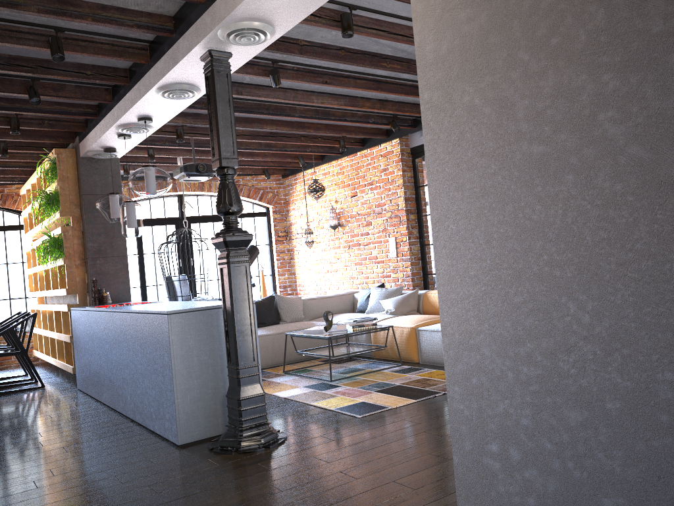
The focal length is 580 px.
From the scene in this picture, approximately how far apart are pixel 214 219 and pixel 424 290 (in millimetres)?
4009

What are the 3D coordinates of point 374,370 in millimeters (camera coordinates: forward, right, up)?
(5376, 343, -1047)

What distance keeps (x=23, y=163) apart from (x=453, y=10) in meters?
7.04

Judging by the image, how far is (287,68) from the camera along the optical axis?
487cm

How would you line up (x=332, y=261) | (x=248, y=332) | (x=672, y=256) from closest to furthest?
1. (x=672, y=256)
2. (x=248, y=332)
3. (x=332, y=261)

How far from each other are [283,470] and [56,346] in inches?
194

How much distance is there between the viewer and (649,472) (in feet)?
4.71

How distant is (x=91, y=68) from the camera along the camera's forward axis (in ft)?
14.6

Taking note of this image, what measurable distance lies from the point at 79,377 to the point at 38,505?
326 centimetres

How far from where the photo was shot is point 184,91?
4.44 meters

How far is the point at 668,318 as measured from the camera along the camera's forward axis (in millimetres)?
1374

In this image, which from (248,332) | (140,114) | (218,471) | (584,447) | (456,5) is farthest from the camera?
(140,114)

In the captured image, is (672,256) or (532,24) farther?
(532,24)

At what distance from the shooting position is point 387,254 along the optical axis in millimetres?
7752

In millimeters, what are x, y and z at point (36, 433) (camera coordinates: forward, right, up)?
(4269, -2198, -1294)

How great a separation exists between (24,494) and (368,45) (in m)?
3.78

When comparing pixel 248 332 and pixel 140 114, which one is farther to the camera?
pixel 140 114

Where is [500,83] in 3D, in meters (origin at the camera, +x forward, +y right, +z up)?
(1.72, 0.48, 0.51)

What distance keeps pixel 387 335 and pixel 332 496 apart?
9.96 feet

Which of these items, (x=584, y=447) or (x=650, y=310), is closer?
(x=650, y=310)

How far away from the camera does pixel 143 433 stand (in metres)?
4.00

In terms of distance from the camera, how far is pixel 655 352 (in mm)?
1404

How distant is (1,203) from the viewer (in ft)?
27.9
